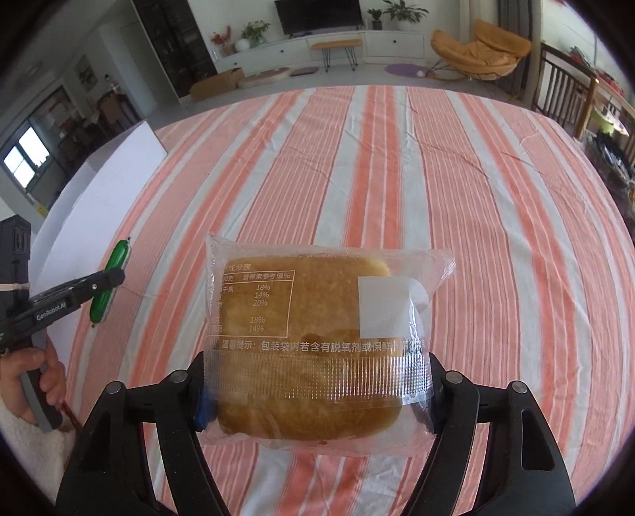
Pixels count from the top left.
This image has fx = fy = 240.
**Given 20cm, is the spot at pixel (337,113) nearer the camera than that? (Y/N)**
N

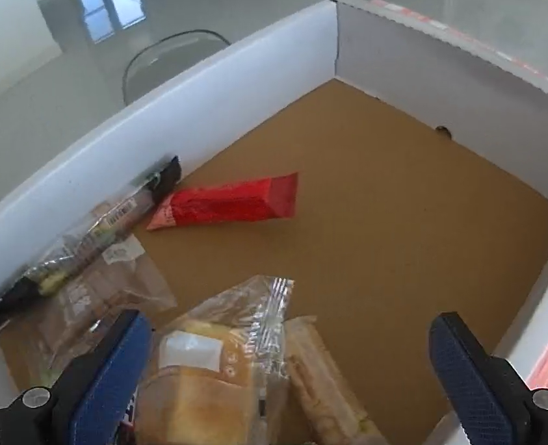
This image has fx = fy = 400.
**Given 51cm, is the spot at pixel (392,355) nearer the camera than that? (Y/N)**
Y

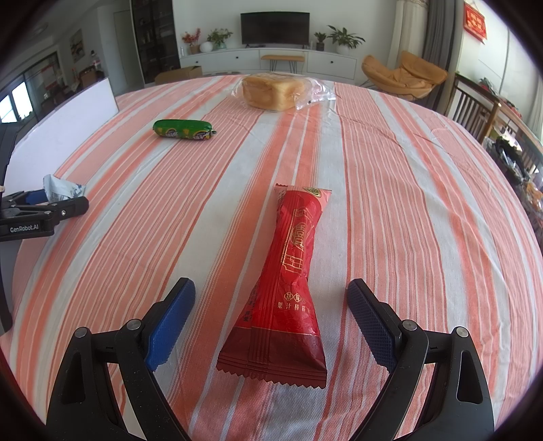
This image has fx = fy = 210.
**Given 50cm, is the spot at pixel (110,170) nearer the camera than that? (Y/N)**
Y

